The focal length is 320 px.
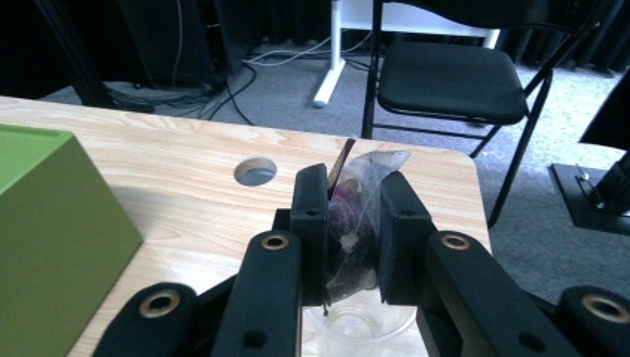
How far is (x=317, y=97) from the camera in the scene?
5.204 ft

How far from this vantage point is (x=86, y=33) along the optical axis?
1.309m

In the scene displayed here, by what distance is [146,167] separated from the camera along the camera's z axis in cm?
39.1

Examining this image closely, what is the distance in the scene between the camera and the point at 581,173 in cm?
117.3

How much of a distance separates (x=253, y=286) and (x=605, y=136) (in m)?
1.224

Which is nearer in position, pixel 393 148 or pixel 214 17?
pixel 393 148

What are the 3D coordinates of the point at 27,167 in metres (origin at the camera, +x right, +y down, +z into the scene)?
(-0.178, -0.007, 0.199)

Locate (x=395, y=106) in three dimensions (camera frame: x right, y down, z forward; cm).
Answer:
(20.8, -18.3, 82.5)

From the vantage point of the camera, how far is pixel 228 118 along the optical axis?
1554 millimetres

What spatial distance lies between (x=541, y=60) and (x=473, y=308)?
7.479 feet

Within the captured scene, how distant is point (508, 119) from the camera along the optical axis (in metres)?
0.771

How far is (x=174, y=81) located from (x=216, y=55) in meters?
0.236

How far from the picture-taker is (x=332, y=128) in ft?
4.780

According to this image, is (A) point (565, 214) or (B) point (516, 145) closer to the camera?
(A) point (565, 214)

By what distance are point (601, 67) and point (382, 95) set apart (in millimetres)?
1788

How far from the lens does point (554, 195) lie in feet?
3.726

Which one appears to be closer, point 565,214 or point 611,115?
point 611,115
